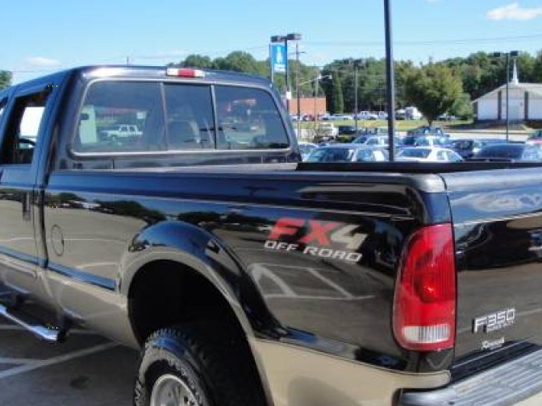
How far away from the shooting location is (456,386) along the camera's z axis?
2199 millimetres

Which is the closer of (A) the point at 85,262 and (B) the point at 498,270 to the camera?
(B) the point at 498,270

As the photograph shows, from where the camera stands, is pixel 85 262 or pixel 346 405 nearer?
pixel 346 405

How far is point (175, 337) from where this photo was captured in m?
2.94

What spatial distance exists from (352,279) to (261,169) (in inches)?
99.1

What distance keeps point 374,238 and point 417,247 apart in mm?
150

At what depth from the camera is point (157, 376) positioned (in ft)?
10.2

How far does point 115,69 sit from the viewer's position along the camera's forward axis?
14.3ft

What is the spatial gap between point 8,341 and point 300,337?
419 cm

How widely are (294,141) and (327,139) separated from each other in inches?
1932

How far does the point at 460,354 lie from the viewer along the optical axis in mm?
2241

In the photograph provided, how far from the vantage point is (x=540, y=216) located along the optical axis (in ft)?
8.22

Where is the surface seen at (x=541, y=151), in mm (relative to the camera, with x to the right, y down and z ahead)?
(8499, -1611, 20698)

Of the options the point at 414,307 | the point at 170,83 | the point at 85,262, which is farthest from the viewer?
the point at 170,83

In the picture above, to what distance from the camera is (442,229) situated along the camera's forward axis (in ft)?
6.96

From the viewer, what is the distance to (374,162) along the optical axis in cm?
490

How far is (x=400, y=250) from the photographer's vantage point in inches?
82.9

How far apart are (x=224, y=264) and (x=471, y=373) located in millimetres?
1045

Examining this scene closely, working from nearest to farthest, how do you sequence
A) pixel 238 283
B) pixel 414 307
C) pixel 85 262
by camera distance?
pixel 414 307 → pixel 238 283 → pixel 85 262

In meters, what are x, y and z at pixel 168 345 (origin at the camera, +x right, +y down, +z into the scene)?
(-0.45, 0.63, 2.94)

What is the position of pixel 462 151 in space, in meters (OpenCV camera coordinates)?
(9.97, -2.66, 34.48)

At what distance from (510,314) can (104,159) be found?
2.75m

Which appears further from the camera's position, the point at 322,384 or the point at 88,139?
the point at 88,139
